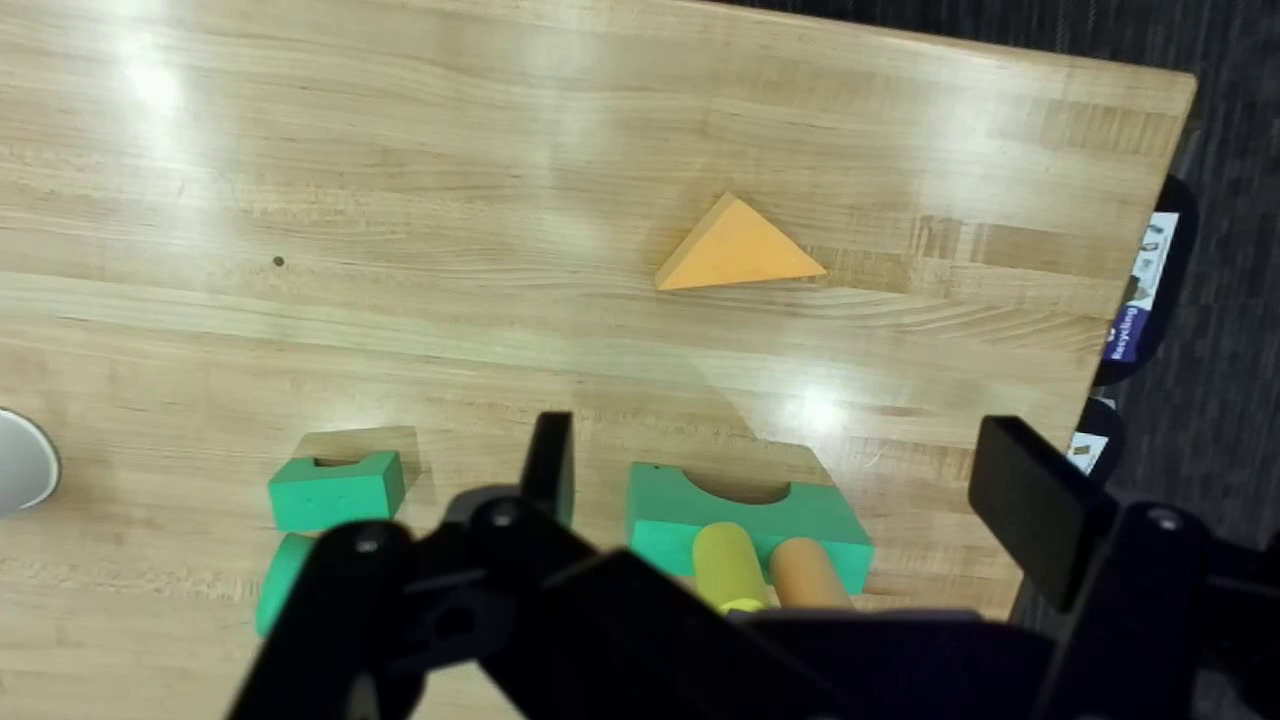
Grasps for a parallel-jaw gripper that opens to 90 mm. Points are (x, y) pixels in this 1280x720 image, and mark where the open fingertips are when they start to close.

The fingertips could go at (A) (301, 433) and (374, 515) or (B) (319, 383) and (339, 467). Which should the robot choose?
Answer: A

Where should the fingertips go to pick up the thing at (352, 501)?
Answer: [[338, 445], [350, 512]]

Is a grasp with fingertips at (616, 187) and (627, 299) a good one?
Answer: No

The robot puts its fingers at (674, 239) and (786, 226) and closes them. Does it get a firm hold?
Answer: No

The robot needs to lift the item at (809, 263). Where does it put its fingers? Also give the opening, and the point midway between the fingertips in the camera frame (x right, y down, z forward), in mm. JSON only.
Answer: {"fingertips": [[727, 175], [734, 287]], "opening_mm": 71, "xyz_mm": [57, -80, 463]}

